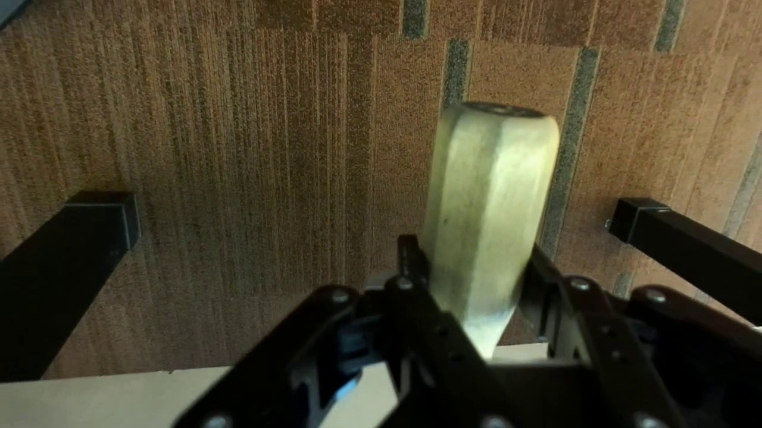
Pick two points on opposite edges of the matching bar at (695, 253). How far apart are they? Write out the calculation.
Real size ~ 13.4 cm
Endpoints: (681, 277), (711, 229)
Size in pixels = sqrt((711 - 681)**2 + (277 - 229)**2) = 57 px
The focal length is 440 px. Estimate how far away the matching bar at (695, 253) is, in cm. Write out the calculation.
Depth = focal length * real size / size in pixels = 440 * 13.4 / 57 = 103.4 cm
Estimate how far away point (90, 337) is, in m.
1.044
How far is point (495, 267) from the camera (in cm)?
13.1
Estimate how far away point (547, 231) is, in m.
1.184
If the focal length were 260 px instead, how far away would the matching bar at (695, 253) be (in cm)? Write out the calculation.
Depth = focal length * real size / size in pixels = 260 * 13.4 / 57 = 61.1 cm
